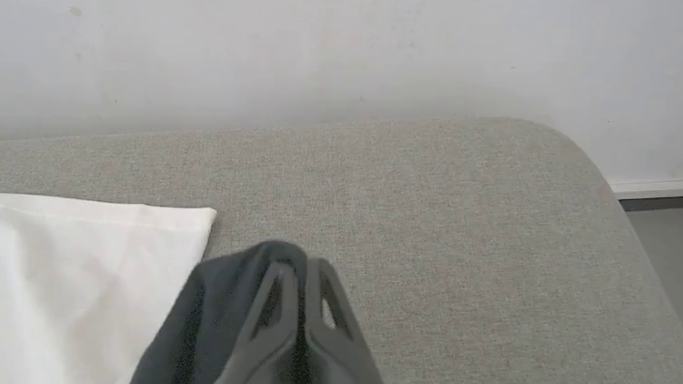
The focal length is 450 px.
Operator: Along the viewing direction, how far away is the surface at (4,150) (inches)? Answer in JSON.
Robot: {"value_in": 14.3}
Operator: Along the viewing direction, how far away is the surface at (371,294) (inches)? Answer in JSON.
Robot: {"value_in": 11.8}
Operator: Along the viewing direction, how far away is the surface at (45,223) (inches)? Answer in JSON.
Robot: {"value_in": 12.3}
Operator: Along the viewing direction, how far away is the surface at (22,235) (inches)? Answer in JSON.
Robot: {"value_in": 12.0}
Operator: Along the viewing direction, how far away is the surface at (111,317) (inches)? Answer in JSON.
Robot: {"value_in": 10.7}
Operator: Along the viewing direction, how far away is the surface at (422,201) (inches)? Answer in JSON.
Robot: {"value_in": 14.0}
